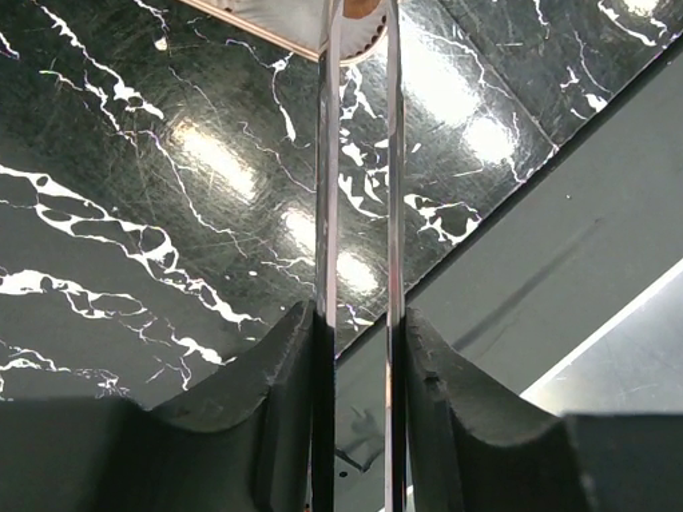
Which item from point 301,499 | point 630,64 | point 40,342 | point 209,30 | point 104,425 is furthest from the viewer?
point 40,342

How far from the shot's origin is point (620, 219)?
322 mm

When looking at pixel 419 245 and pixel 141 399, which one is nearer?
pixel 419 245

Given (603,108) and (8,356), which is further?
(8,356)

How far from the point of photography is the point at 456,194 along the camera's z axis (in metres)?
0.307

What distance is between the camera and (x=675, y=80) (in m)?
0.287

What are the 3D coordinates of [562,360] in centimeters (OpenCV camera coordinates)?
(15.8, 7.5, 36.6)

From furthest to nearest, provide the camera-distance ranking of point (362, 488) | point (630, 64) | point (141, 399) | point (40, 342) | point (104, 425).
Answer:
1. point (362, 488)
2. point (141, 399)
3. point (40, 342)
4. point (630, 64)
5. point (104, 425)

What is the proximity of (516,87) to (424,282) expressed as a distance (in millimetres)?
128

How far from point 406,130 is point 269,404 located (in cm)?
23.5

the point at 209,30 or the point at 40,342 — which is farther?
the point at 40,342

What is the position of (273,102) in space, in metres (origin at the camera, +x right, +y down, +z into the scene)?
(-0.036, -0.081, 0.273)

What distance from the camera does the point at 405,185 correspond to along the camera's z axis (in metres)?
0.301

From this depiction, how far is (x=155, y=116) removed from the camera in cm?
27.1

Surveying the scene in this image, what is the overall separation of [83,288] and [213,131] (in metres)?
0.121

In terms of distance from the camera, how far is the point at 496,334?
0.350 metres

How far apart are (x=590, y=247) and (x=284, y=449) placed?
0.305 meters

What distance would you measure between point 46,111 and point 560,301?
1.059 ft

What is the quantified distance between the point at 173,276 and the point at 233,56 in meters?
0.129

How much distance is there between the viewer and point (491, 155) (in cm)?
29.8

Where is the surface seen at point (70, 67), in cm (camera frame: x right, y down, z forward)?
(-13.2, -9.2, 25.7)

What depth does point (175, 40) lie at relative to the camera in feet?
0.840

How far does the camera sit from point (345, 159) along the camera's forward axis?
0.290m
